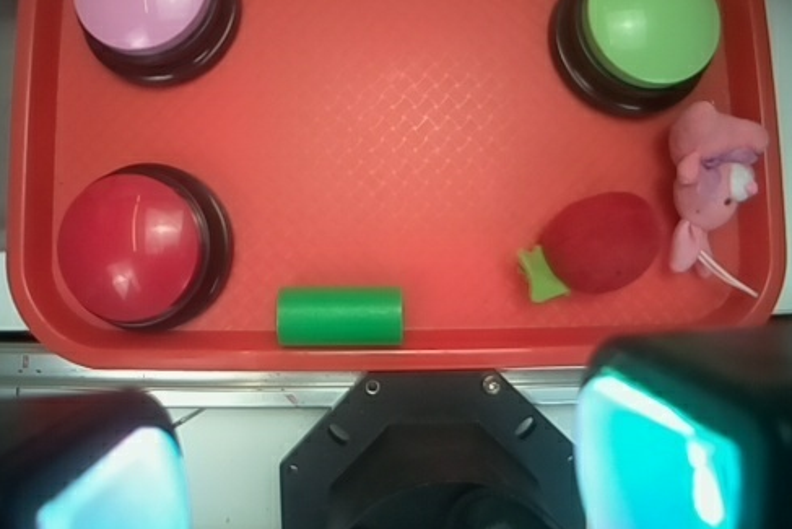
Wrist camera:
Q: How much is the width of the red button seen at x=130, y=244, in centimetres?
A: 6.9 centimetres
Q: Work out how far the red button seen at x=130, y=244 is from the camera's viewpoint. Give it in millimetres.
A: 240 millimetres
